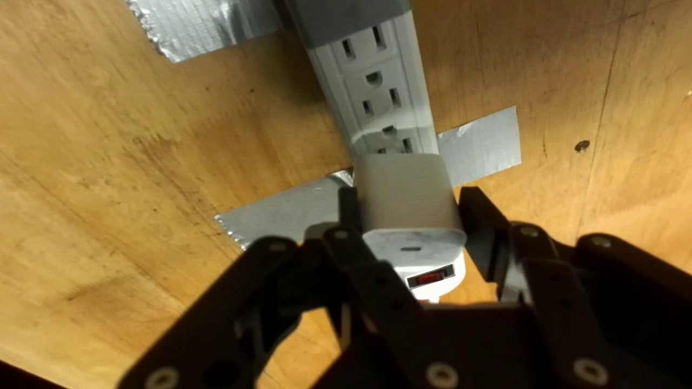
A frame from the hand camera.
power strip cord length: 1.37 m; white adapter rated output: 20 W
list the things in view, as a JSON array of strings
["power strip", "white plug adapter", "red rocker switch", "gray tape", "wooden surface", "black gripper"]

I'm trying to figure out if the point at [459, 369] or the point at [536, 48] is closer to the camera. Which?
point at [459, 369]

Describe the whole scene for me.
A black gripper reaches in from the bottom of the frame around a white plug adapter that sits at a power strip. The strip is held to a worn wooden surface with pieces of gray tape. A red switch is visible near the end of the strip, and some of the outlets are open.

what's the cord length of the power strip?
The power strip's cord length is 1.37 m.

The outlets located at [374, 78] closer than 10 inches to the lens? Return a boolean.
true

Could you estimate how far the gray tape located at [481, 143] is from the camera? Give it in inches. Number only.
10

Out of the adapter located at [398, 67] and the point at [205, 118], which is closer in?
adapter located at [398, 67]

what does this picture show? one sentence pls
A black gripper has its fingers on either side of a white plug adapter at a power strip taped to a wooden surface.

